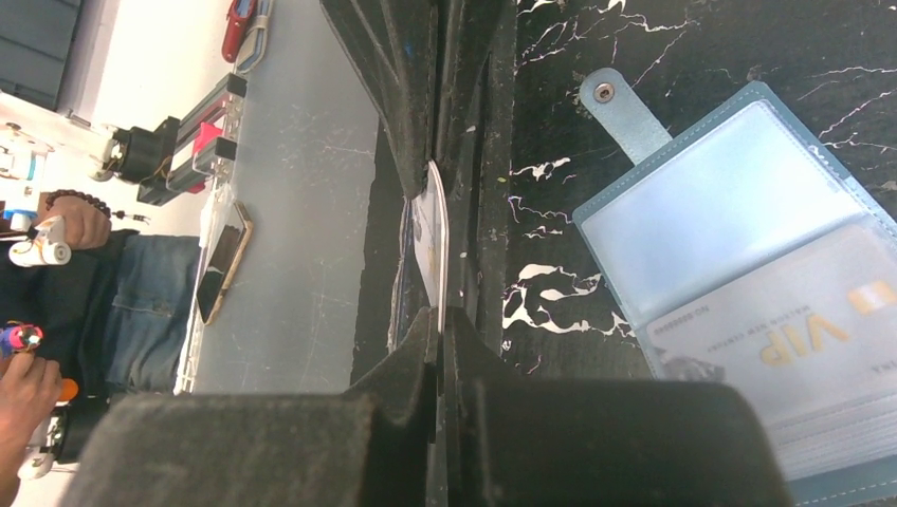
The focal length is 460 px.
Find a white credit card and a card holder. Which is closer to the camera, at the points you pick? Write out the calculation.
White credit card: at (786, 335), depth ≈ 16.7 cm
Card holder: at (739, 235), depth ≈ 19.2 cm
Compare the depths: 16.7 < 19.2
Closer: white credit card
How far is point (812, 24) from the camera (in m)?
0.20
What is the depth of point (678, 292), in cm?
20.5
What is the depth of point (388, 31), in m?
0.12
